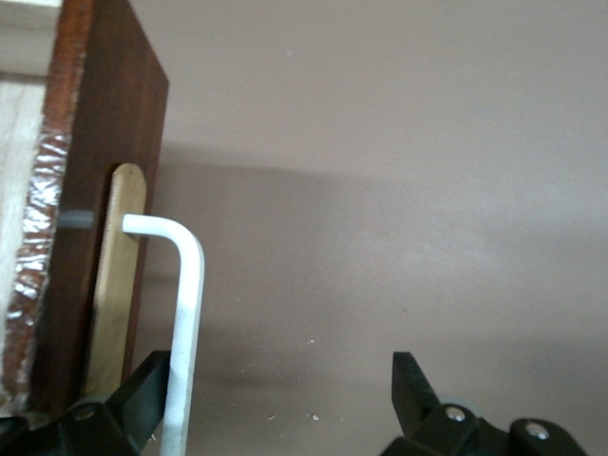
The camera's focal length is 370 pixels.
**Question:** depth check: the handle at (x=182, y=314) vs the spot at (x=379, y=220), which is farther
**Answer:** spot at (x=379, y=220)

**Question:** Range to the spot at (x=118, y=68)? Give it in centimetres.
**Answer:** 14.2

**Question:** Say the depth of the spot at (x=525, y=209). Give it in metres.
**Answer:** 0.296

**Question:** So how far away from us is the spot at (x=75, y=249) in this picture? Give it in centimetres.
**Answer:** 12.3

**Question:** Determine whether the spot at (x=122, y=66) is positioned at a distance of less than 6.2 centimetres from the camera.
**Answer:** no

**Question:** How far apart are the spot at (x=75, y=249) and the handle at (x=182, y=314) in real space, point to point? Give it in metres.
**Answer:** 0.043

